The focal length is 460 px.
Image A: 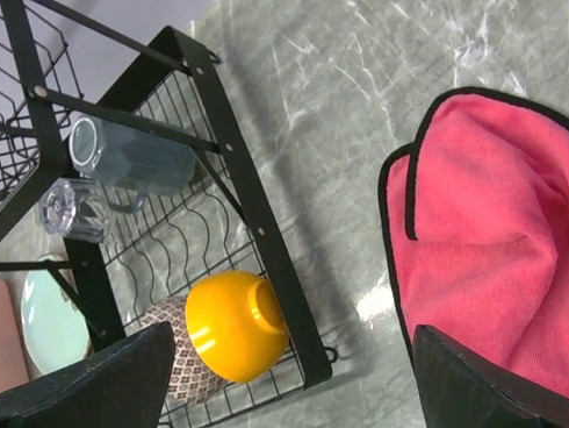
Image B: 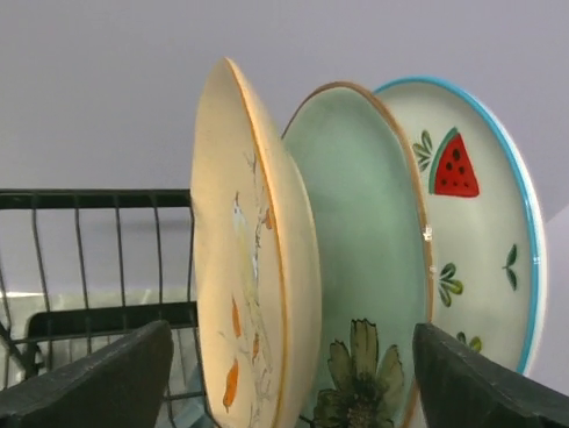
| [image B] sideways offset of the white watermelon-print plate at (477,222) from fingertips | 8.4 centimetres to the right |
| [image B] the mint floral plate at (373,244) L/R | right |
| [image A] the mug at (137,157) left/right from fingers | 17.1 centimetres to the left |
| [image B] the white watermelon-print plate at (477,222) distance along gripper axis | 7.3 centimetres |
